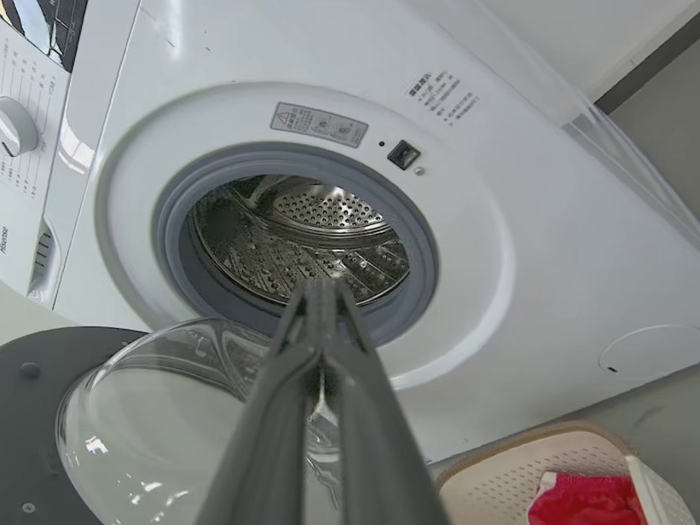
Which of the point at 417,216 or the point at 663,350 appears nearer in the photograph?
the point at 417,216

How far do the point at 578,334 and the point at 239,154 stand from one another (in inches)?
16.71

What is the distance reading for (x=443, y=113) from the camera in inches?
13.28

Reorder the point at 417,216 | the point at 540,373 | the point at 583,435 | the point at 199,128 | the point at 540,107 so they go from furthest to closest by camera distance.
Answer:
the point at 540,373 > the point at 583,435 > the point at 417,216 > the point at 199,128 > the point at 540,107

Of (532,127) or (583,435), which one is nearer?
(532,127)

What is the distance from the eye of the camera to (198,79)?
0.335 meters

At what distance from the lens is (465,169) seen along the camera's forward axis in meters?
0.387

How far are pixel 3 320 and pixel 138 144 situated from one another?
100.1 cm

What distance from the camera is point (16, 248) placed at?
51.6 centimetres

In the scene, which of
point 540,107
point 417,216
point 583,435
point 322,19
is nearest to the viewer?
point 322,19

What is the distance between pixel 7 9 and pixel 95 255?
27.0cm

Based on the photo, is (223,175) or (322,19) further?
(223,175)

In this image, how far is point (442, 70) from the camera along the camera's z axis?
31.6 cm

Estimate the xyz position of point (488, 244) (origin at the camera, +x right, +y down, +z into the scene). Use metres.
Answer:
(0.139, -0.019, 0.445)

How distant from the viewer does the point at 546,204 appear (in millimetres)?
387

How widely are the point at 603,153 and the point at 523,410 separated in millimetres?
395

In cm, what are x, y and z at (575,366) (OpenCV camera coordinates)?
(27.9, 12.9, 54.5)

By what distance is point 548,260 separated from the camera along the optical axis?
1.416 feet

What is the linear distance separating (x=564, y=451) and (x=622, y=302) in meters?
0.200

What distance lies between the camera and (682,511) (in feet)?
1.415

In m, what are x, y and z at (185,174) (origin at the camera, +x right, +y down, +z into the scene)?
(-0.168, -0.090, 0.417)

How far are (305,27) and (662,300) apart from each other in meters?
0.440

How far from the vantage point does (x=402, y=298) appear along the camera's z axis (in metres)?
0.528
